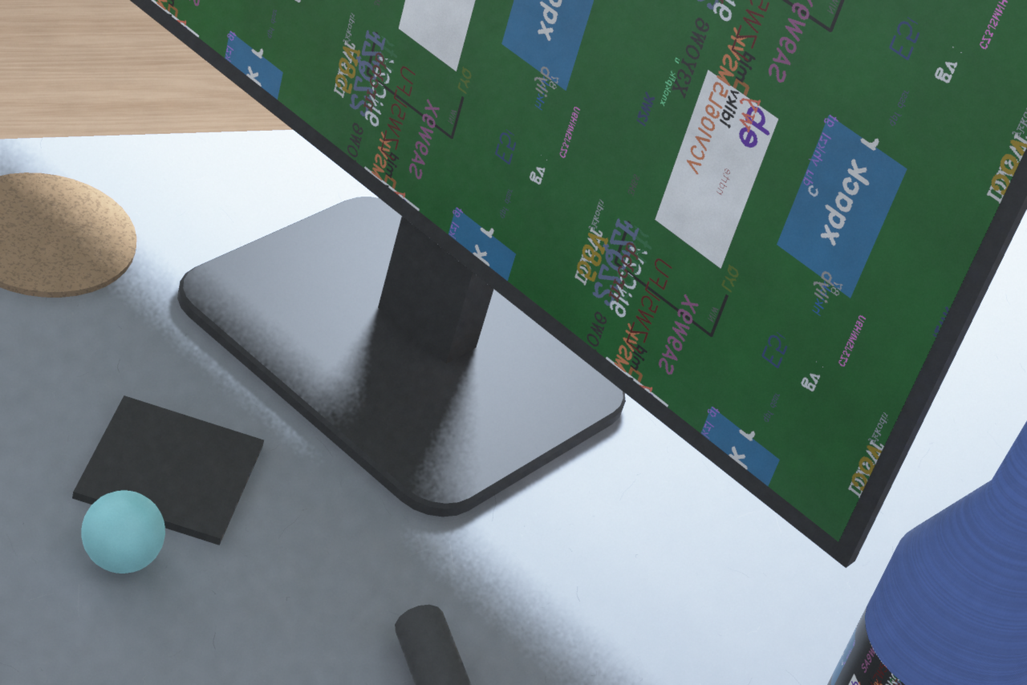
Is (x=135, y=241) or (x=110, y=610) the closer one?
(x=110, y=610)

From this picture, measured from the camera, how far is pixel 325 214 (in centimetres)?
132.1

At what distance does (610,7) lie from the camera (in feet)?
3.469

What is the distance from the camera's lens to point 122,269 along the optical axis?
4.105 feet

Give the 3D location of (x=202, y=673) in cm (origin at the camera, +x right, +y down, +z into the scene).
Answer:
(-14.6, 15.5, 105.5)

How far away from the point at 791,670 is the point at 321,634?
0.243 m

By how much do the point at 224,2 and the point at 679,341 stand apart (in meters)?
0.337

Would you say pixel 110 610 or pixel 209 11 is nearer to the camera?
pixel 110 610

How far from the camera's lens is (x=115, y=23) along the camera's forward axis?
2545mm

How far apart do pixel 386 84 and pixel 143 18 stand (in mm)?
1447

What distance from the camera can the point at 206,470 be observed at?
3.768 ft

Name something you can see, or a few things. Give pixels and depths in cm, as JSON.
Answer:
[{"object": "ball", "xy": [123, 532], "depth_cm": 106.3}]

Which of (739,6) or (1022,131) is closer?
(1022,131)

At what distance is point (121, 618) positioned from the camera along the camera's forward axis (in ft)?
3.505

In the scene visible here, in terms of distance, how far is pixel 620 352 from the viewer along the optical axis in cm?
113.7

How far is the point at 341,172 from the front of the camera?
137.3 cm

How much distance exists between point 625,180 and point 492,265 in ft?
0.377

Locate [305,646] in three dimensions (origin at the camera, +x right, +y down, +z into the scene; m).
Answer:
(-0.100, 0.147, 1.082)
